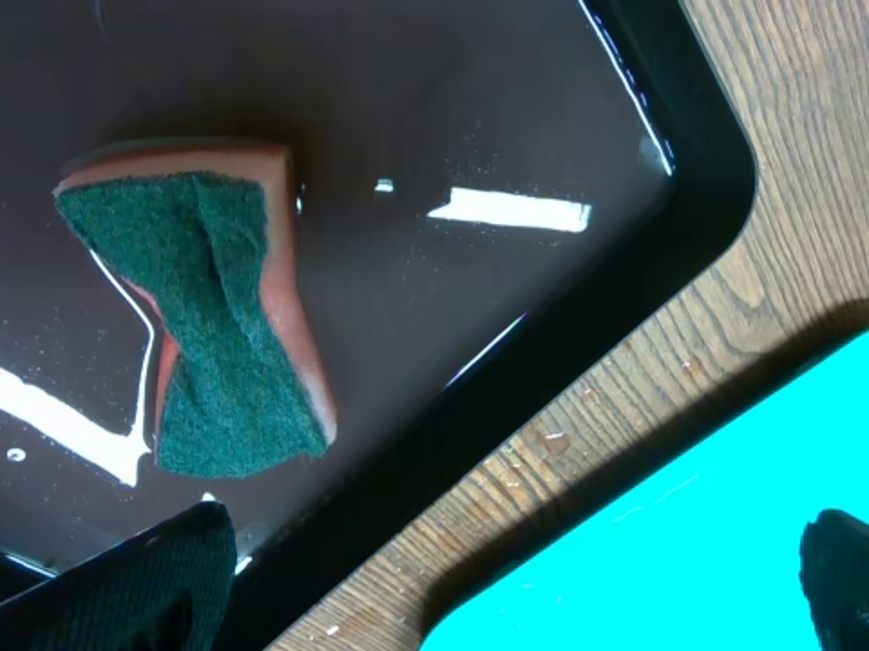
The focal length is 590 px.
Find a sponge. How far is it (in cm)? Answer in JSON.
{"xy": [178, 214], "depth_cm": 14.1}
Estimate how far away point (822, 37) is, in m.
0.217
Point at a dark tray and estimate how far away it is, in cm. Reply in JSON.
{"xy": [69, 75], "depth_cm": 14.6}
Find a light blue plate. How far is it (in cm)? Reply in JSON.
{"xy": [668, 575], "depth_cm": 31.3}
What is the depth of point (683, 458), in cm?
27.3
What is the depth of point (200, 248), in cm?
14.6
